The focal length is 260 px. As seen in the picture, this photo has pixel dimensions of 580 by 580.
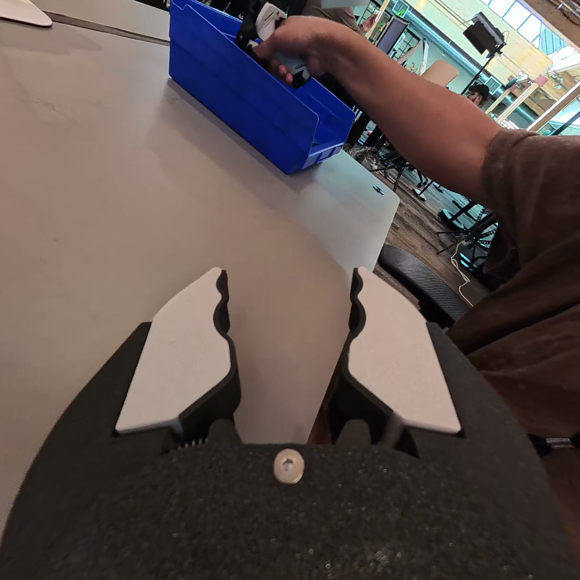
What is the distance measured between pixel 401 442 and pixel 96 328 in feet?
0.623

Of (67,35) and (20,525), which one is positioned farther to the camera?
(67,35)

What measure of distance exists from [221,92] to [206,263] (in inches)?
13.03

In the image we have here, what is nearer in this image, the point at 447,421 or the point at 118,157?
the point at 447,421

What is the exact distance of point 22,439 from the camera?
0.129 m

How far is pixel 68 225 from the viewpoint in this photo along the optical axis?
8.00 inches

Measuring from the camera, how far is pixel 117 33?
1.435ft

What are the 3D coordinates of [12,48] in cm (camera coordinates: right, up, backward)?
(-31.1, 27.1, -28.9)

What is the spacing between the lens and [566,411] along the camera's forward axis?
0.218 m

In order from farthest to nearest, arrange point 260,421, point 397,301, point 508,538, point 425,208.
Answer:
1. point 425,208
2. point 260,421
3. point 397,301
4. point 508,538

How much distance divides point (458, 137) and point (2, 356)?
1.603 ft

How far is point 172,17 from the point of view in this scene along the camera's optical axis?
0.375 meters

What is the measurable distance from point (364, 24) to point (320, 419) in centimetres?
595.0

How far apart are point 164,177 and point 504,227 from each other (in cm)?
42.9

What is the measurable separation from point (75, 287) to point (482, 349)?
41.2 cm

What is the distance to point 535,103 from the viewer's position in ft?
15.467

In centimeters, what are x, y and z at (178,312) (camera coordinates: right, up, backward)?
(-4.0, -0.8, -9.4)

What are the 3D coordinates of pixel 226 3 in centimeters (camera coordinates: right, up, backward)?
(-70.7, 322.5, -286.8)

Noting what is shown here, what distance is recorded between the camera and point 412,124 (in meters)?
0.352

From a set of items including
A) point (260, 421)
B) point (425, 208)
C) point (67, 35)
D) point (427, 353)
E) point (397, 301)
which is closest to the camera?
point (427, 353)

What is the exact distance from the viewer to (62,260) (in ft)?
0.610

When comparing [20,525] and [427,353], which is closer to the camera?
[20,525]

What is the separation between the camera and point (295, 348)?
0.239m
